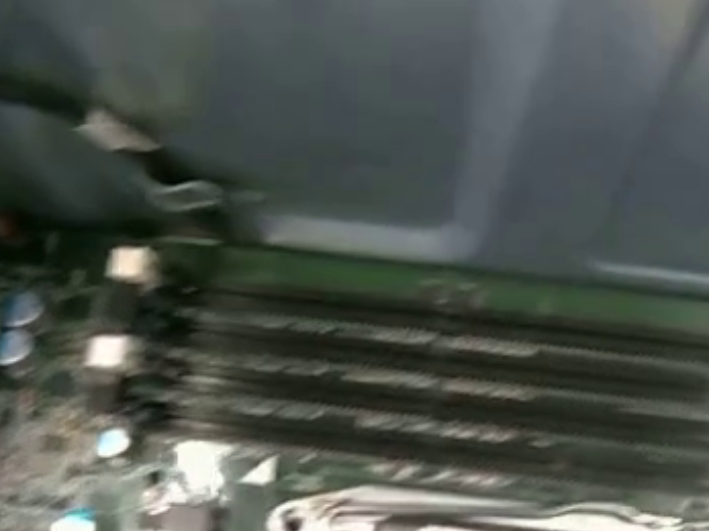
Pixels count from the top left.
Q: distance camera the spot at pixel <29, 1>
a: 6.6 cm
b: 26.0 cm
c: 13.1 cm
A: c
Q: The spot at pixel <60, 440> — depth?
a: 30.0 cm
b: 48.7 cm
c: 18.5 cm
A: c
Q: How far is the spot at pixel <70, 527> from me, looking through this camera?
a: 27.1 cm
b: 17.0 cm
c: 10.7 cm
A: b
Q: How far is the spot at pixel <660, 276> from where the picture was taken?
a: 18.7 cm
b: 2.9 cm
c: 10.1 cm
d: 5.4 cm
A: a
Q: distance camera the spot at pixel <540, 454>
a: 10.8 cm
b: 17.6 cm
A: b
